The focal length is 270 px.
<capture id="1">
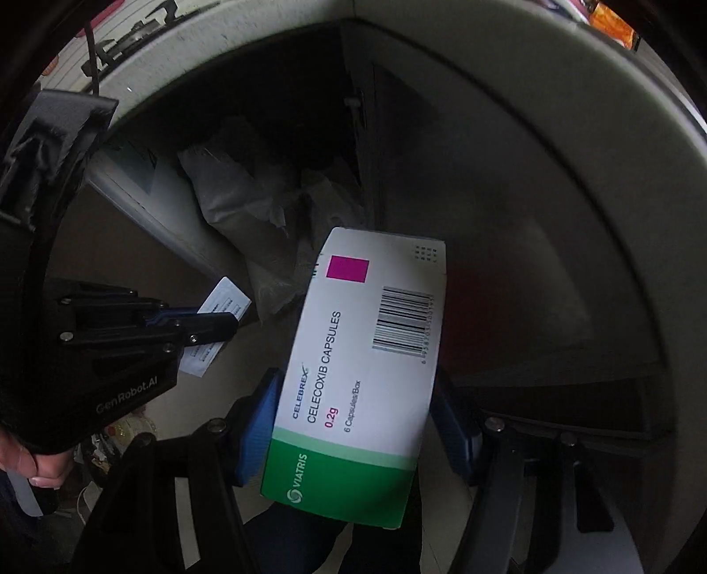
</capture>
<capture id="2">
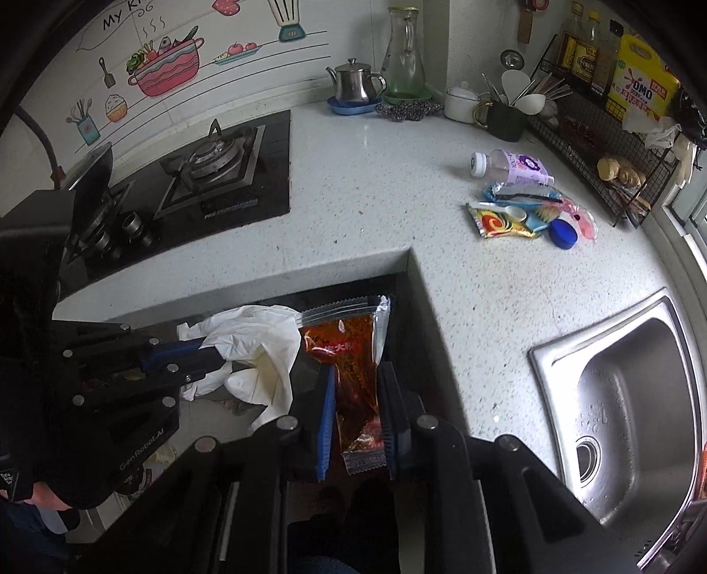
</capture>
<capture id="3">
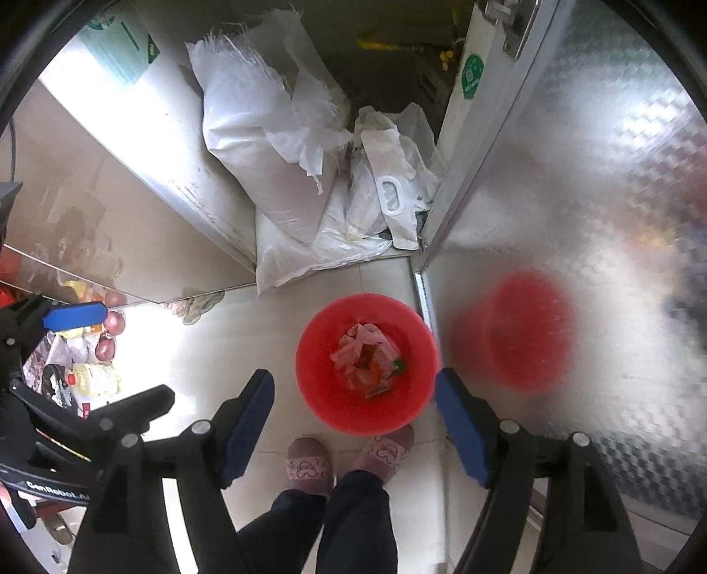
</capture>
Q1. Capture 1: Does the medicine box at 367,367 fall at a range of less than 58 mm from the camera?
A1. no

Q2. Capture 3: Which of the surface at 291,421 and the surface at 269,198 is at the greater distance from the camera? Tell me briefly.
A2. The surface at 291,421, I'd say.

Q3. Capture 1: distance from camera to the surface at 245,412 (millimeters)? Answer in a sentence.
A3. That's 83 mm.

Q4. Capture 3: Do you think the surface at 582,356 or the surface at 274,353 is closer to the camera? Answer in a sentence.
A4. The nearer one is the surface at 582,356.

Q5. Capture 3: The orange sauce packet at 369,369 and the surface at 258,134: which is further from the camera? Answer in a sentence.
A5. The orange sauce packet at 369,369 is further away.

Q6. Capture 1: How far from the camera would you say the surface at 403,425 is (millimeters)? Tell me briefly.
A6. Depth: 90 mm.

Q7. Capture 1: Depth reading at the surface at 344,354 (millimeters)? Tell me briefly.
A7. Estimated at 103 mm.

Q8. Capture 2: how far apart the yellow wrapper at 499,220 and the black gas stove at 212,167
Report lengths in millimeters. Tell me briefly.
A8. approx 472 mm

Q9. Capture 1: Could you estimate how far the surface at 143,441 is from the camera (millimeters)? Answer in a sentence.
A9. The depth is 65 mm.

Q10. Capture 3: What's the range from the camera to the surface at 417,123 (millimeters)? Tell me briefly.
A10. Looks like 318 mm.

